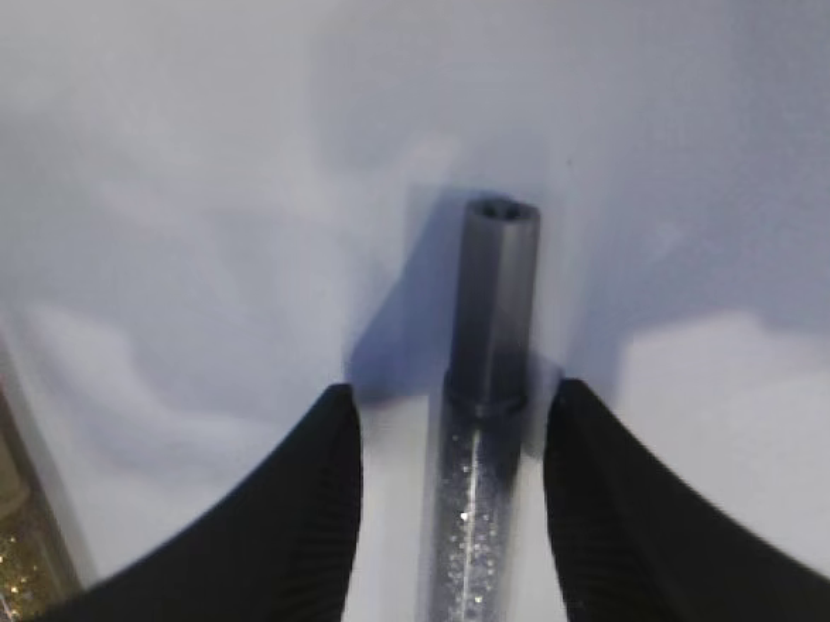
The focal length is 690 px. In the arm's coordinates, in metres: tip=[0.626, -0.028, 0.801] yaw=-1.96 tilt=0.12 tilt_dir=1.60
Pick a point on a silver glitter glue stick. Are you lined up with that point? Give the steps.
Silver glitter glue stick: pixel (481, 509)
Where the gripper would land: (448, 401)
Offset right in the picture ≈ 0.006 m
Offset up in the picture ≈ -0.015 m
Picture right, in the arm's axes = (cos(yaw), sin(yaw)) = (cos(-1.96), sin(-1.96)) = (-0.379, -0.925)
Picture up, in the arm's axes = (-sin(yaw), cos(yaw)) = (0.925, -0.379)
Move = offset right × picture right + offset up × picture up = 0.006 × (-0.379, -0.925) + (-0.015) × (0.925, -0.379) = (-0.016, 0.000) m
Goal = tip + move = (0.626, -0.028) + (-0.016, 0.000) = (0.610, -0.028) m
Distance to move = √((-0.016)² + 0.000²) = 0.016 m
Lined up (within 0.02 m)? 0.016 < 0.02, so yes
